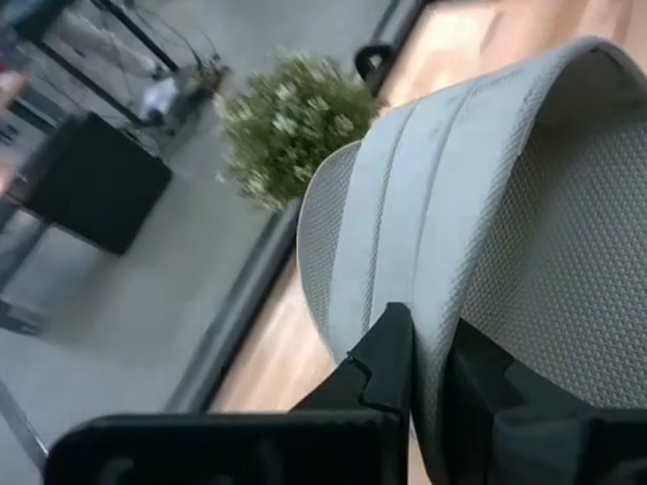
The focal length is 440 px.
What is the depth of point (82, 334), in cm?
225.2
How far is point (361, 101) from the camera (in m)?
0.486
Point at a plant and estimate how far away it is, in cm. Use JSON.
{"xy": [305, 112], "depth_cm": 44.4}
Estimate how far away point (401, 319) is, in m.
0.093
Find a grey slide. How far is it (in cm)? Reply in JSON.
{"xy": [568, 216], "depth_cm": 14.6}
